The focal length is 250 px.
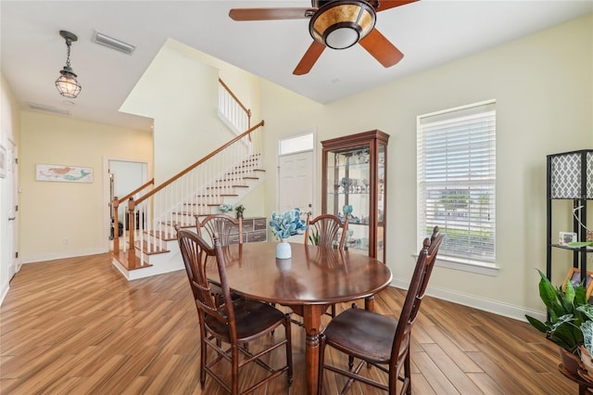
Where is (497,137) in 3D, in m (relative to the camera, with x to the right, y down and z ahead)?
(2.08, -0.62, 2.61)

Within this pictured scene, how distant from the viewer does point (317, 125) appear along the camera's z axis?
425 cm

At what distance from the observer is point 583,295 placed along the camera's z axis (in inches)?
53.9

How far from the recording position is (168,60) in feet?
17.0

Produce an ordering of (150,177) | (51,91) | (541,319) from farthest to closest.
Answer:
(150,177), (51,91), (541,319)

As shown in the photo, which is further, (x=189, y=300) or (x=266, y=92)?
(x=266, y=92)

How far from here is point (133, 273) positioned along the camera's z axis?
3.64 metres

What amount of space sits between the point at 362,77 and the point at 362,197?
155 cm

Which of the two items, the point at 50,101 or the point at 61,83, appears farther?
the point at 50,101

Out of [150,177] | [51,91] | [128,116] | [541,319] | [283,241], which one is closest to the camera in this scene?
[283,241]

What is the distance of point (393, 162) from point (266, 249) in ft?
6.99

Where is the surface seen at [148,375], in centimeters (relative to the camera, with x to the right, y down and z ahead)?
(-100, 121, 171)

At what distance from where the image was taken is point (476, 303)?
2717 millimetres

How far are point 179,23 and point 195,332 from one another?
2.74 m

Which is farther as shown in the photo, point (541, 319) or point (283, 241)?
point (541, 319)

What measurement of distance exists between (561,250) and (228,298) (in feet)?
9.60

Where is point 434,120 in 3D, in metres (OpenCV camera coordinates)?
(1.68, -0.95, 3.07)

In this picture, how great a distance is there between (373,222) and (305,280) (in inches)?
78.7

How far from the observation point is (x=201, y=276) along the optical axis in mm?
1392

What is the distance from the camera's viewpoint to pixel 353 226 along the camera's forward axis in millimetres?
3496

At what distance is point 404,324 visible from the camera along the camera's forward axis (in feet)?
3.85

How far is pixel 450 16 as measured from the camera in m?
2.14

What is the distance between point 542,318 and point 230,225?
3.20 m
